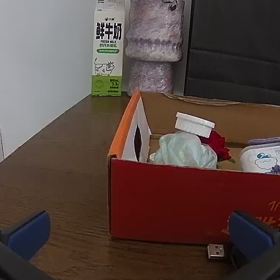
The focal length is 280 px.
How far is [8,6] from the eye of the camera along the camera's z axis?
2.331 feet

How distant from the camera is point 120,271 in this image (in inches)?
7.21

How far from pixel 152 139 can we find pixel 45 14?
21.31 inches

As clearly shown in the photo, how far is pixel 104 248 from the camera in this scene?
8.05 inches

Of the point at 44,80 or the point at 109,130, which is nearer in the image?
the point at 109,130

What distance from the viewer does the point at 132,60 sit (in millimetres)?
632

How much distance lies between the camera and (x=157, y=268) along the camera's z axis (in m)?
0.19

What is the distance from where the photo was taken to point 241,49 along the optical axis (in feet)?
1.86

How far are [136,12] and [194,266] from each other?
1.758 feet

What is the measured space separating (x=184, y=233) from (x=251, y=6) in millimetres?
536

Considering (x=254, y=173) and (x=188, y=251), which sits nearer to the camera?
(x=254, y=173)

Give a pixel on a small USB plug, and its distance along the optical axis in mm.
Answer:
(216,251), 199 mm

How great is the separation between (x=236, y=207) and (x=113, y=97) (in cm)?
50.0

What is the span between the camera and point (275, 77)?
57.0 cm

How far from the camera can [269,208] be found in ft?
0.62

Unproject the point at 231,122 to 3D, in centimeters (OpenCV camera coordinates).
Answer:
(13.5, -2.7, 40.0)

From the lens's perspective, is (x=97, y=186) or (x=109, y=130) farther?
(x=109, y=130)

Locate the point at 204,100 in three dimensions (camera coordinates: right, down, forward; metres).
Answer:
(0.093, -0.056, 0.394)
